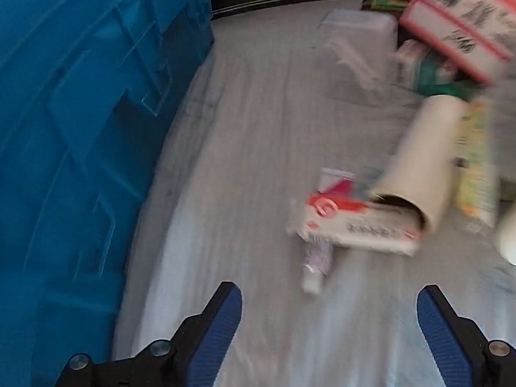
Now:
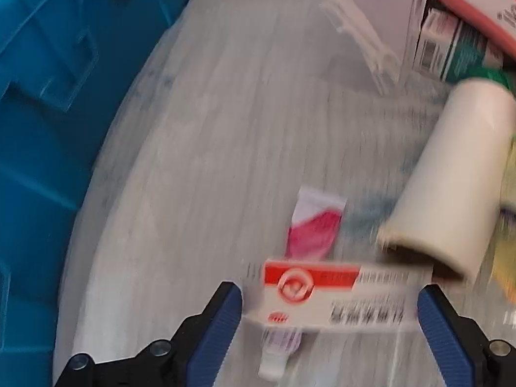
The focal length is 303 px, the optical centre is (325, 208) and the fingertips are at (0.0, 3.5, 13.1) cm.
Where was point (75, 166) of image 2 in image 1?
[142, 168]
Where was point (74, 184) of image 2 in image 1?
[142, 182]
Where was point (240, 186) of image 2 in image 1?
[280, 171]
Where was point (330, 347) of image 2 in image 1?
[352, 267]
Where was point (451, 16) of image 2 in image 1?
[418, 42]
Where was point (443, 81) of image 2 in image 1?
[415, 92]
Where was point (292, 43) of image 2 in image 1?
[305, 73]
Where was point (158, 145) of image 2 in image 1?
[214, 149]
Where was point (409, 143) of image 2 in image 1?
[394, 136]
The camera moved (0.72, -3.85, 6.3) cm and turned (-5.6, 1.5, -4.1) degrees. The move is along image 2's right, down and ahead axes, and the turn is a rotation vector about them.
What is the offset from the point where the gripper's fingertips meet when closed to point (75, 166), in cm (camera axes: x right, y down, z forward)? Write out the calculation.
In image 1: (142, 168)
Lens distortion: too large to triangulate
Estimated depth: about 14.4 cm
Right of the camera: about -16.1 cm
Down from the camera: about -2.8 cm
Offset = (right, down, depth) - fingertips = (-16.1, -2.8, 14.4) - (0.0, 3.5, 13.1) = (-16.1, -6.3, 1.3) cm
Would closing now pinch that exact spot? no
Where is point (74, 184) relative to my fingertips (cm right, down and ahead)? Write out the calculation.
In image 1: (142, 182)
Lens distortion: too large to triangulate
Estimated depth: about 14.4 cm
Right of the camera: about -16.2 cm
Down from the camera: about -1.6 cm
Offset = (right, down, depth) - fingertips = (-16.2, -1.6, 14.4) - (0.0, 3.5, 13.1) = (-16.2, -5.1, 1.3) cm
Would closing now pinch that exact spot? no
